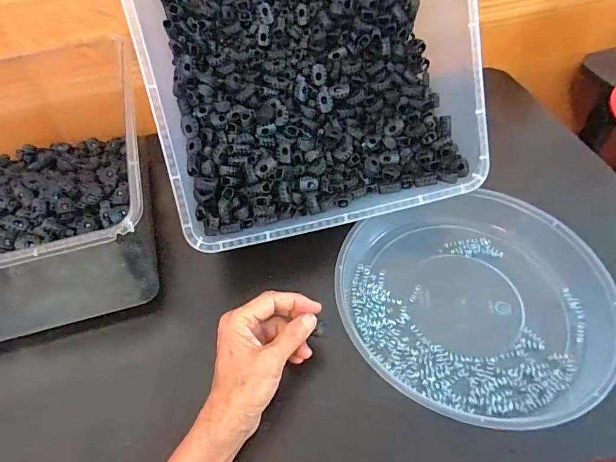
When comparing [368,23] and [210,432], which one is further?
[368,23]

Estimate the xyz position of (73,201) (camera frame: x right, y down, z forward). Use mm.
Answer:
(-230, -29, 404)

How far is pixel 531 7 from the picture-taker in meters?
0.609

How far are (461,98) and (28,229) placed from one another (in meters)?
0.432

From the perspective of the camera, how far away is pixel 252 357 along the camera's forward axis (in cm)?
32.3

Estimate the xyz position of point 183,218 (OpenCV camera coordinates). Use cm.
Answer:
(-11.1, -1.2, 37.1)

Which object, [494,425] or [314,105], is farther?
[314,105]

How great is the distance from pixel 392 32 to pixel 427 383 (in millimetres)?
345

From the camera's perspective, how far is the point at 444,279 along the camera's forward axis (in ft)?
1.423

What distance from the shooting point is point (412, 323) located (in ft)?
1.314

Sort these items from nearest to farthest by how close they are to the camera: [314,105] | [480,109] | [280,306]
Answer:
[280,306], [480,109], [314,105]

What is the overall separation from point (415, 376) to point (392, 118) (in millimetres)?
259

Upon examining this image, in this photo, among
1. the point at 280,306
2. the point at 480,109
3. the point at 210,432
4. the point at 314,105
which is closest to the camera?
the point at 210,432

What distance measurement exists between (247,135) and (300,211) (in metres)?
0.092

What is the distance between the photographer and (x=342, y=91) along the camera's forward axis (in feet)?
1.491

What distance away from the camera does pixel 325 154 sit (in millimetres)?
440

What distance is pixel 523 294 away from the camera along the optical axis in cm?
42.2

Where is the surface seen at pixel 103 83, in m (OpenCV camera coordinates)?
(-0.250, -0.180, 0.500)

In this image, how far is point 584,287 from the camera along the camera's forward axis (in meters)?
0.402

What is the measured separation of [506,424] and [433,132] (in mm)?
274

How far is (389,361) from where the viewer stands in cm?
37.7

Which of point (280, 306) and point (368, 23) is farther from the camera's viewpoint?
point (368, 23)

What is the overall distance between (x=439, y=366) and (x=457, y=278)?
98 millimetres
